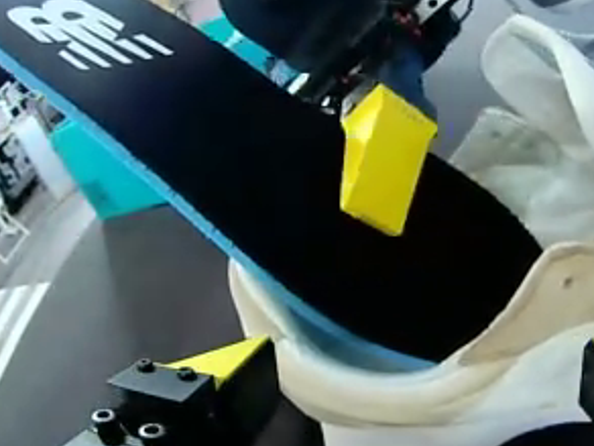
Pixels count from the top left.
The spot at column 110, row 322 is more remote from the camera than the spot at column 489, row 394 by 25.6 cm.
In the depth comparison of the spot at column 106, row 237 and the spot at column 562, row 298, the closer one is the spot at column 562, row 298.
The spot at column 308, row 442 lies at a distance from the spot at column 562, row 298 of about 16.2 cm.
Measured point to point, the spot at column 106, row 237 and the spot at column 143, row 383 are 49.4 cm apart.
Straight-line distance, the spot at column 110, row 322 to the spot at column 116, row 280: 6.3 cm.
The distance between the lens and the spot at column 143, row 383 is 7.9 cm.
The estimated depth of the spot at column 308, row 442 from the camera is 21.2 cm.
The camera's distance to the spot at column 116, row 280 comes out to 42.9 cm.
